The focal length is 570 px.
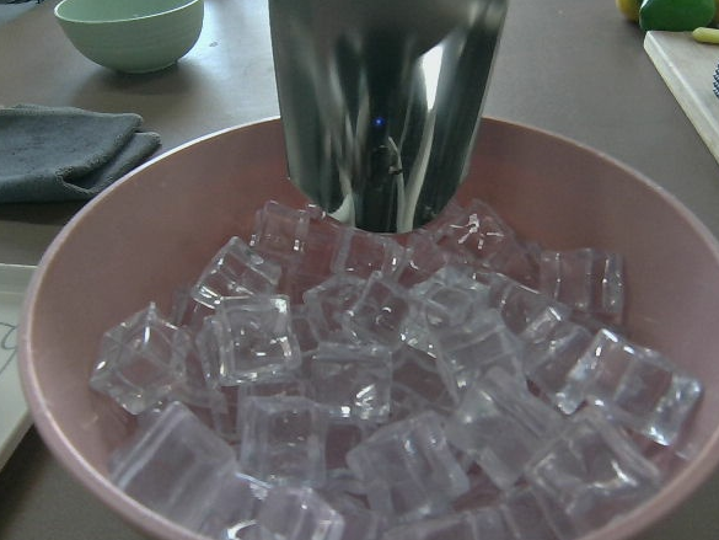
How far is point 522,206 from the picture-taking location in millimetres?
239

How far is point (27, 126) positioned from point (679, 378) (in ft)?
1.523

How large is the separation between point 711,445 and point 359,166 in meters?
0.126

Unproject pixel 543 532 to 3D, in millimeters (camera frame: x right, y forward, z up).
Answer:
(44, 136, -63)

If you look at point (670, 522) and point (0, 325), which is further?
point (0, 325)

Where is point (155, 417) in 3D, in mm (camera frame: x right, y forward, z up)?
(-55, 155, -40)

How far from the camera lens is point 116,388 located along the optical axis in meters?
0.174

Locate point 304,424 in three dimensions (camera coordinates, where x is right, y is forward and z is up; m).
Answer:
(-0.016, 0.170, -0.046)

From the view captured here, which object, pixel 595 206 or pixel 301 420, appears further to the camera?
pixel 595 206

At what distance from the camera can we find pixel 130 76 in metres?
0.538

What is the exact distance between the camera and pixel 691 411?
0.149 metres

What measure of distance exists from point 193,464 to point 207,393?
0.036 metres

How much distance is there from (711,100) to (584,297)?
314 millimetres

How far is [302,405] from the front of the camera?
0.556ft

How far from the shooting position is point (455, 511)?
152mm

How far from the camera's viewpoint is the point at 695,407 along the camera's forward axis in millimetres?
149

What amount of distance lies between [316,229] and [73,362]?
110 millimetres

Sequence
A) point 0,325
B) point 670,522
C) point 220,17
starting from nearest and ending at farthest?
point 670,522
point 0,325
point 220,17

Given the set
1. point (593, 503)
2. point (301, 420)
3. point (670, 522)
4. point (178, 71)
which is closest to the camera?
point (593, 503)

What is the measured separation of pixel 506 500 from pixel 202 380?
9.8 cm

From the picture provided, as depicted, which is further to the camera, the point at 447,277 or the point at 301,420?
the point at 447,277

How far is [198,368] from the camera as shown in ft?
0.609

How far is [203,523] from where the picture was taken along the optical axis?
0.139 m
